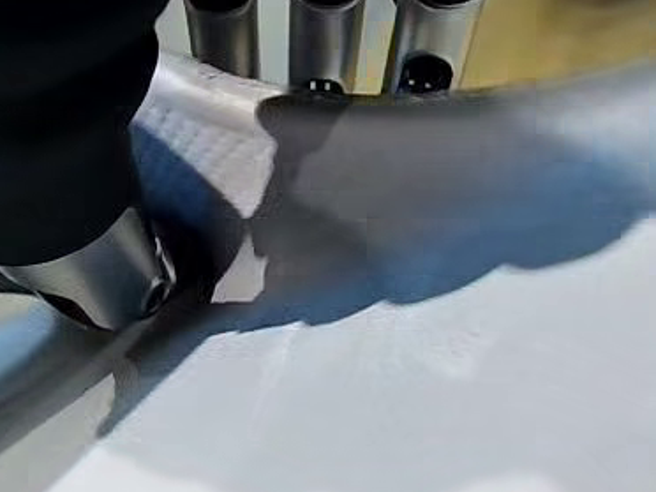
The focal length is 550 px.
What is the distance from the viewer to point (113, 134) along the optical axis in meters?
0.067

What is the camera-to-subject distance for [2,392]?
0.311ft

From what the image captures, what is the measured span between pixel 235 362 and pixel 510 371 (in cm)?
4.2

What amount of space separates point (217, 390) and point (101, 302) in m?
0.024

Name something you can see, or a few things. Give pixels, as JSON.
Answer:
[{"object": "slipper", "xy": [540, 385]}]

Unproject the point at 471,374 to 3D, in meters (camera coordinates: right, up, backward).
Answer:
(0.020, -0.018, -0.082)

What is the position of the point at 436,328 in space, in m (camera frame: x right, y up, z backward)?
(0.017, -0.013, -0.089)

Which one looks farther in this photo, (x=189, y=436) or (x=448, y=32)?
(x=448, y=32)

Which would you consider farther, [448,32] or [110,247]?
[448,32]

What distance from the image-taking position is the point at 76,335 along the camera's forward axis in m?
0.102

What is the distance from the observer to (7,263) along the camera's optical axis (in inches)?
2.95

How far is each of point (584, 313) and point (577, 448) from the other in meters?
0.021

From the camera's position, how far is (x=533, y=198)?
99 millimetres

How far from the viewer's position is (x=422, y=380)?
83mm

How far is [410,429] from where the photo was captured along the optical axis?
7.8cm

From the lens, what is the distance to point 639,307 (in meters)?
0.082

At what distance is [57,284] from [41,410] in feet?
0.083
